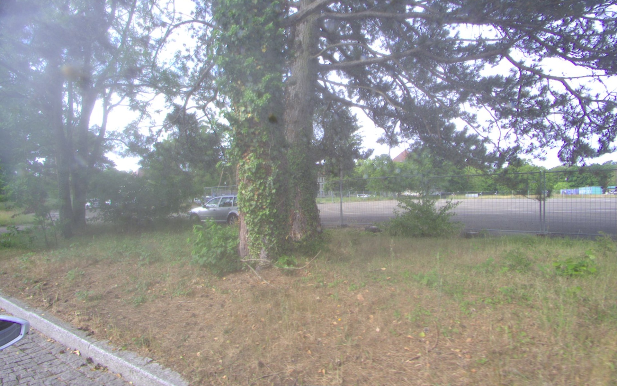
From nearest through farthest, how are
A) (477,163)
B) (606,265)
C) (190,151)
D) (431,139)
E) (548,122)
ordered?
(606,265), (548,122), (477,163), (431,139), (190,151)

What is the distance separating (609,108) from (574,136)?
967mm

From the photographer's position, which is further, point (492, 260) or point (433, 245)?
point (433, 245)

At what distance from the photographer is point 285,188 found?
15.9 ft

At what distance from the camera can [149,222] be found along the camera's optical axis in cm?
1195

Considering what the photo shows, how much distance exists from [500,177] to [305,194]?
233 inches

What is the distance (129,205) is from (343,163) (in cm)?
845

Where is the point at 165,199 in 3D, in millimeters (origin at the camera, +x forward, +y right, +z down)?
(10797, -4928, 10)

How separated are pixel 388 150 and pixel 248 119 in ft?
31.1

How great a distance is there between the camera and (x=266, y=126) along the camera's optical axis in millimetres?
4589

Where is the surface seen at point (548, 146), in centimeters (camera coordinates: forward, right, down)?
(721, 547, -115)

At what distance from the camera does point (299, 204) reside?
679 cm

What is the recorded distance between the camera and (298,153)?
7.10m

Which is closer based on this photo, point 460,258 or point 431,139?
point 460,258

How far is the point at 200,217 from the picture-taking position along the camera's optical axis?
1432 centimetres

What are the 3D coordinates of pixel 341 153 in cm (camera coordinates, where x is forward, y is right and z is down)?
(1358, 138, -186)

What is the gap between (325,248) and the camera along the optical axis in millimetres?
5613

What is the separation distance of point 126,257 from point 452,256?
6078 millimetres

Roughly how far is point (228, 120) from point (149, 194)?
8.78 m

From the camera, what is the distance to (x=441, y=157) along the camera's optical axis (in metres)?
13.2

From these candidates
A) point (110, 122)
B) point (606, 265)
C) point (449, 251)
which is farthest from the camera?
point (110, 122)

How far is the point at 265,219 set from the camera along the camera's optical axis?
15.3 feet
